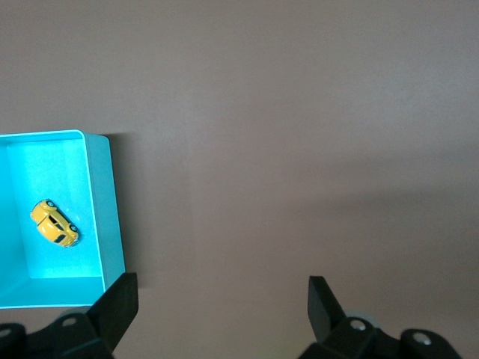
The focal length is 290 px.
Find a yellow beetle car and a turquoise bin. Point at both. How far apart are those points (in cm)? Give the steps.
Yellow beetle car: at (54, 226), depth: about 58.3 cm
Turquoise bin: at (60, 166), depth: about 60.1 cm
Gap across the image: about 12.2 cm
Depth gap = 60.1 - 58.3 = 1.8 cm
Distance = sqrt(gap across the image^2 + depth gap^2) = sqrt(12.2^2 + 1.8^2) = 12.3 cm
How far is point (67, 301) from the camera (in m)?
0.548
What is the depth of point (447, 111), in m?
0.546
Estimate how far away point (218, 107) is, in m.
0.567
